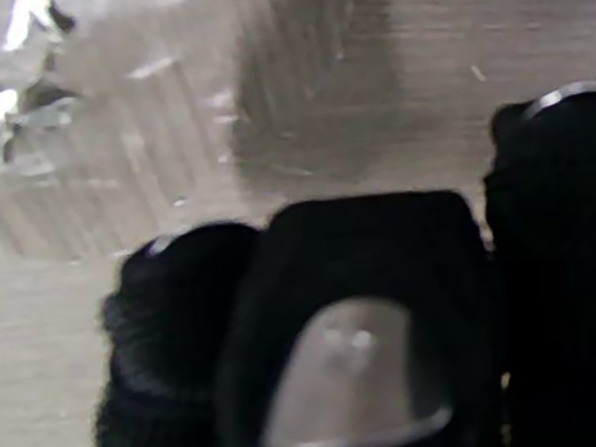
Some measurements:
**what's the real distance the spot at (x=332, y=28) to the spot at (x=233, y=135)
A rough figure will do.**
1 in

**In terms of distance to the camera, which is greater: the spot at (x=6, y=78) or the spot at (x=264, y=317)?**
The spot at (x=6, y=78)

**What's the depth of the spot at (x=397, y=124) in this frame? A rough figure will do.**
5 in

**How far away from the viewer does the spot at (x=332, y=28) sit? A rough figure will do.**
5 in

